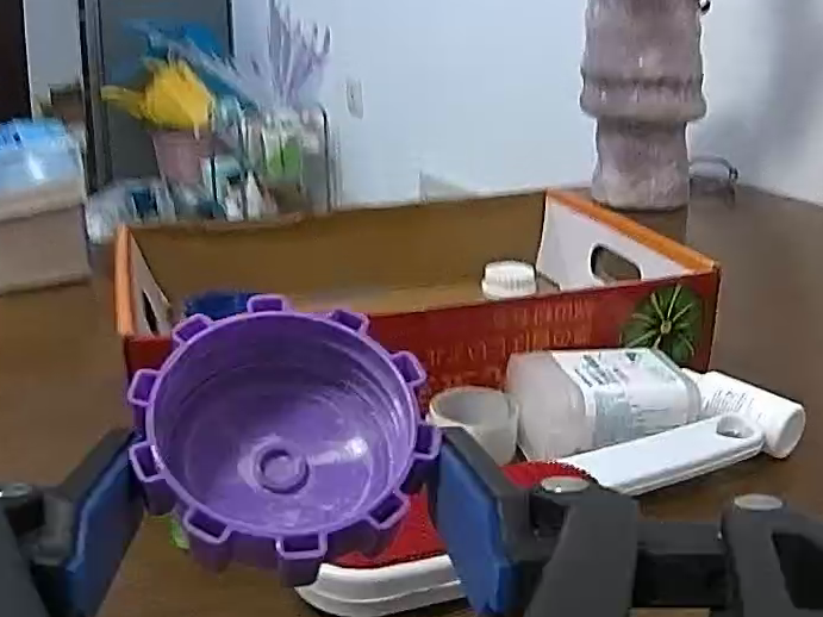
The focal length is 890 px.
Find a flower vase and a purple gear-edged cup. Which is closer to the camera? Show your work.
Flower vase: pixel (641, 67), depth ~ 82.0 cm
Purple gear-edged cup: pixel (284, 437), depth ~ 14.6 cm
Comparison: 14.6 < 82.0
Answer: purple gear-edged cup
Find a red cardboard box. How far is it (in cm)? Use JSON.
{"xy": [410, 266], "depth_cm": 65.6}
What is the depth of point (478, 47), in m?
1.591
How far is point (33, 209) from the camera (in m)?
0.683
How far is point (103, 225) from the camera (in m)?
2.895
